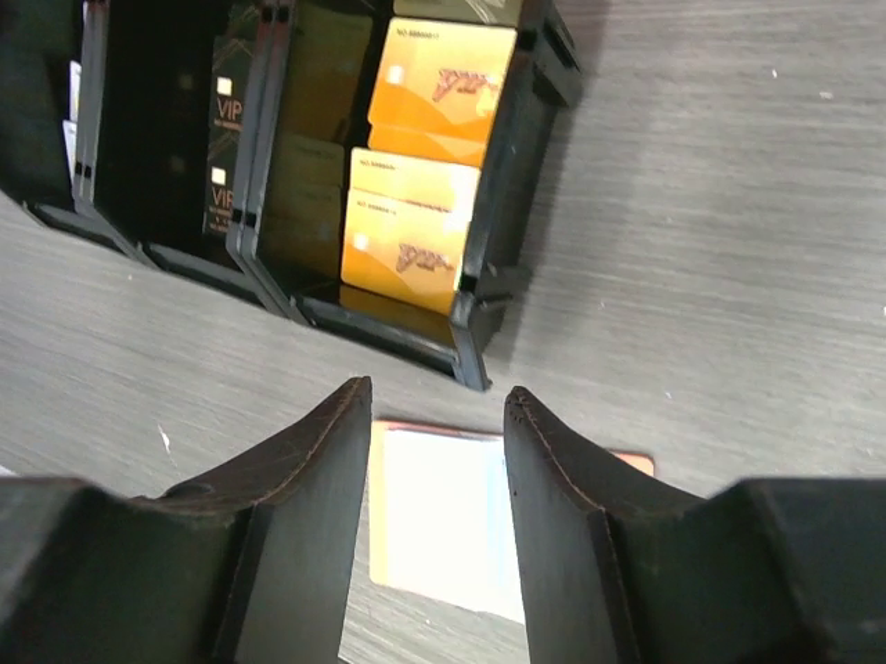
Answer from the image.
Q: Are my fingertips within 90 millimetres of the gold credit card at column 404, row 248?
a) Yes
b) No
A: b) No
